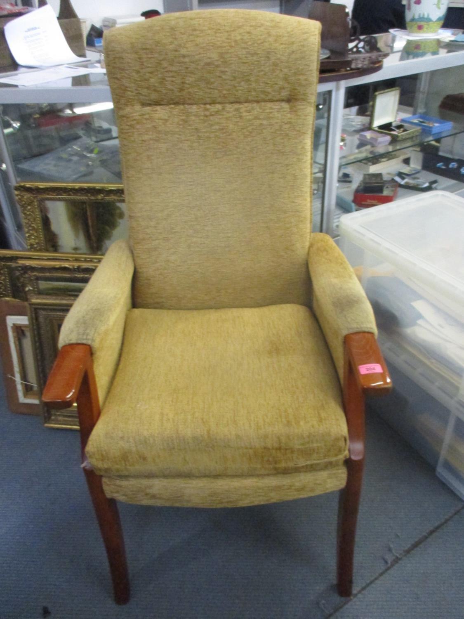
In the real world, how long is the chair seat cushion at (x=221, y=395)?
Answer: 0.52 m
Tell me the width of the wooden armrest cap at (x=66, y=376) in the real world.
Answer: 0.07 m
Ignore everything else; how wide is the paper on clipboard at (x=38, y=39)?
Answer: 0.18 m
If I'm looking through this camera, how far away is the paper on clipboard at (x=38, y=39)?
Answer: 2.19 m
